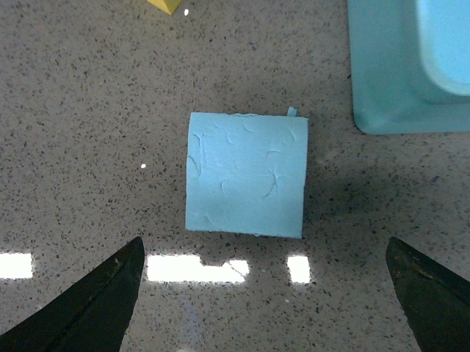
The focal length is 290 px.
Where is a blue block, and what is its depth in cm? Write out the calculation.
Location: (247, 163)
Opposite edges: (242, 233), (249, 114)
Span in the image = √((249 − 242)² + (233 − 114)²) = 119 px
True span ≈ 5.8 cm
Depth = focal length × true span ÷ span in the image = 290 × 5.8 ÷ 119 = 14.1 cm
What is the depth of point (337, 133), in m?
0.195
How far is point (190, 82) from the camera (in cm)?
20.6
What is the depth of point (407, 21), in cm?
10.5
